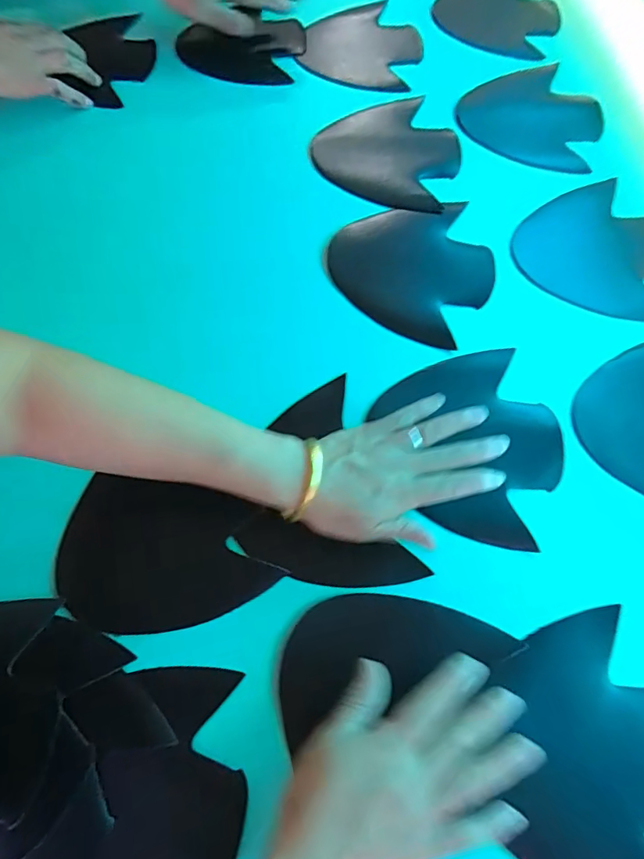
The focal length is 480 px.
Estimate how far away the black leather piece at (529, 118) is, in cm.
64.1
